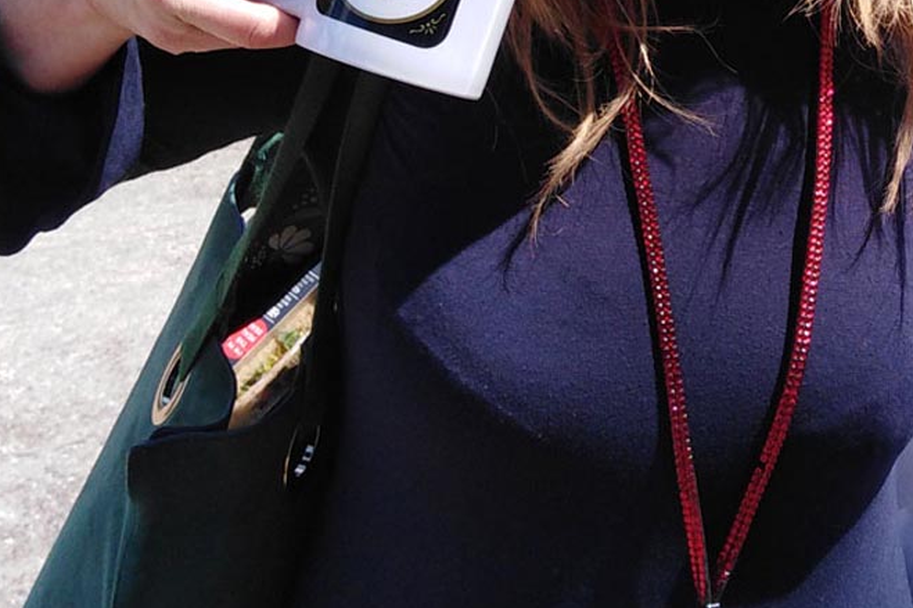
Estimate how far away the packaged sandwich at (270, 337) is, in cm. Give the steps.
Edge pixels: (319, 266), (231, 428)
Actual size ≈ 14.4 cm
Size in pixels = √((319 - 231)² + (428 - 266)²) = 184 px
Focal length ≈ 1670 px
Distance = focal length × actual size / size in pixels = 1670 × 14.4 / 184 = 130.7 cm
